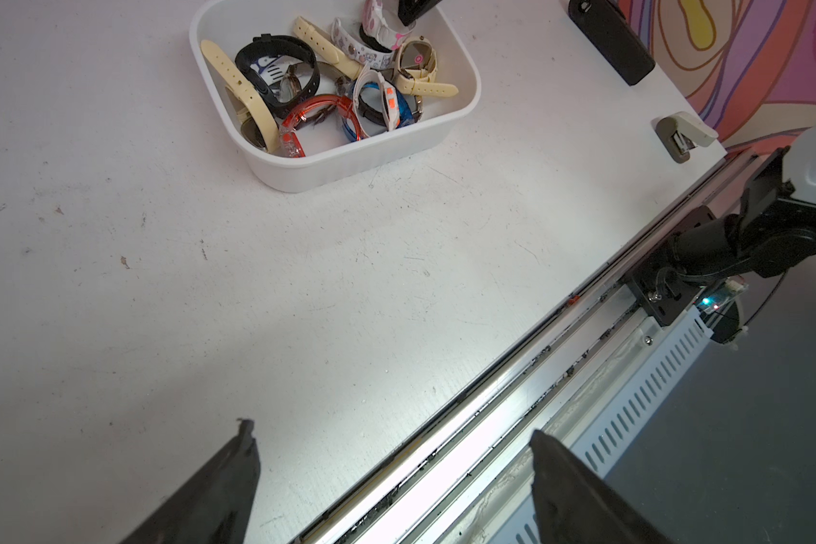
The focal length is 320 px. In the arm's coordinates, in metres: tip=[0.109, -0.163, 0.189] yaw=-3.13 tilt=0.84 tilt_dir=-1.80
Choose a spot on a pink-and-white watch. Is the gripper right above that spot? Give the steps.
Pink-and-white watch: at (374, 12)
Where the gripper would land: (332, 415)
Error right in the picture: about 0.015 m
Error up in the picture: about 0.346 m
Picture right, in the arm's axes = (cos(yaw), sin(yaw)) = (cos(-3.13), sin(-3.13)) = (-1.000, -0.012)
Picture up, in the arm's axes = (-sin(yaw), cos(yaw)) = (0.012, -1.000)
Move = error right * picture right + error up * picture up = 0.015 * (-1.000, -0.012) + 0.346 * (0.012, -1.000) = (-0.011, -0.346) m
Goal = tip + move = (0.109, -0.163) + (-0.011, -0.346) = (0.098, -0.509) m
Distance to move = sqrt((-0.011)^2 + (-0.346)^2) = 0.346 m
Lined up (within 0.02 m)? 0.346 >= 0.02, so no
